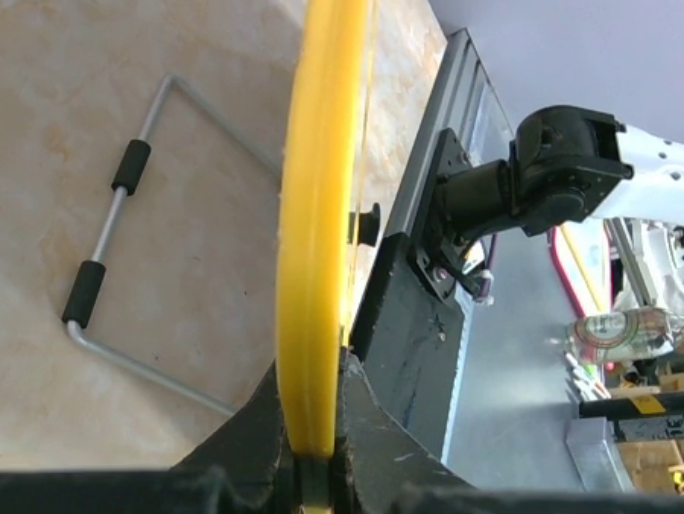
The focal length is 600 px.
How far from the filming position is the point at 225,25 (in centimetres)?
35.5

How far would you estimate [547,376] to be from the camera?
0.736 m

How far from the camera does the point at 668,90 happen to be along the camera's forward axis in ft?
2.559

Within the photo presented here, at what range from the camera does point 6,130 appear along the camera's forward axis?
0.735ft

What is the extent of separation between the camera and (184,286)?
28.1cm

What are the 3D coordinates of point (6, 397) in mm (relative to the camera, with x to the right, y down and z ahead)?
(-118, 49, 199)

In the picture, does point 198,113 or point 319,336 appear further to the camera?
point 198,113

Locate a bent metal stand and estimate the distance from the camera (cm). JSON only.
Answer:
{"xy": [85, 292], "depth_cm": 23.1}

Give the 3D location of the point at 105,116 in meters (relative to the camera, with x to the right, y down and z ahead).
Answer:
(-0.107, -0.063, 0.265)

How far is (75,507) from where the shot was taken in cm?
3.2

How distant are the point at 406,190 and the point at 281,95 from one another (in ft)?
0.541

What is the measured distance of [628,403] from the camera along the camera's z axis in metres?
0.750

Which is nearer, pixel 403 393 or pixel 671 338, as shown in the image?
pixel 403 393

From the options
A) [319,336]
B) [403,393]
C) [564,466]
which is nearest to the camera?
[319,336]

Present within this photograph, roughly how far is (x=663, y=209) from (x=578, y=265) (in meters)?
0.534

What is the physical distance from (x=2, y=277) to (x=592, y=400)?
80.4cm

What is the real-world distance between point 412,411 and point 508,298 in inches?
11.39

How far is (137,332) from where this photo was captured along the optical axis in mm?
253
